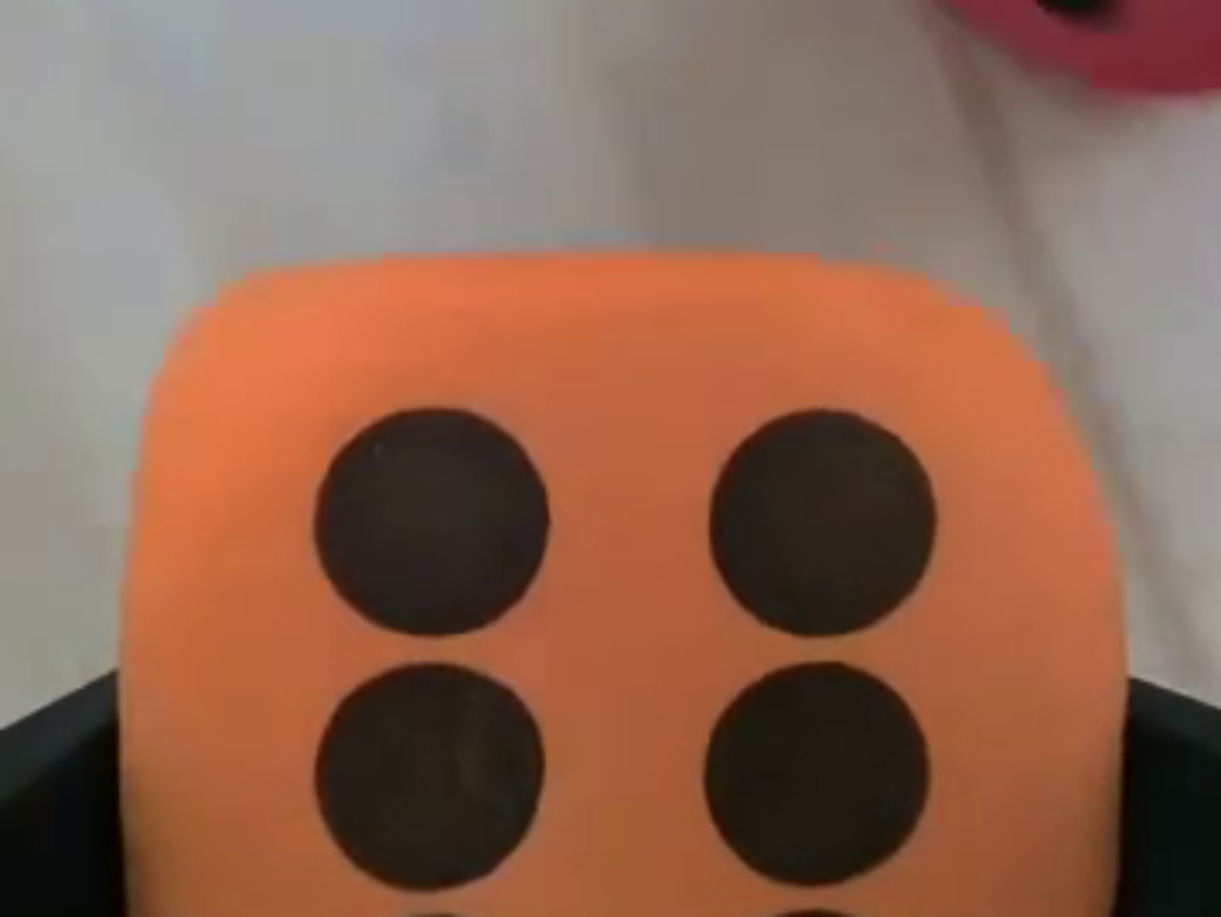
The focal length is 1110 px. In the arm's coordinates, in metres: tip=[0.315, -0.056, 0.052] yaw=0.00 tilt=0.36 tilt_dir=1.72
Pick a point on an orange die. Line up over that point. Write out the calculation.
Orange die: at (595, 673)
Going straight down, the gripper lands at: (602, 687)
Gap right in the picture ≈ -0.001 m
Gap up in the picture ≈ 0.006 m
Picture right, in the arm's axes = (cos(yaw), sin(yaw)) = (cos(0.00), sin(0.00)) = (1.000, 0.000)
Picture up, in the arm's axes = (-sin(yaw), cos(yaw)) = (0.000, 1.000)
Move = gap right · picture right + gap up · picture up = -0.001 · (1.000, 0.000) + 0.006 · (0.000, 1.000) = (-0.001, 0.006) m
Goal = tip + move = (0.315, -0.056) + (-0.001, 0.006) = (0.314, -0.050) m
Distance to move = √((-0.001)² + 0.006²) = 0.006 m
Lined up before the move (within 0.02 m)? 0.006 < 0.02, so yes
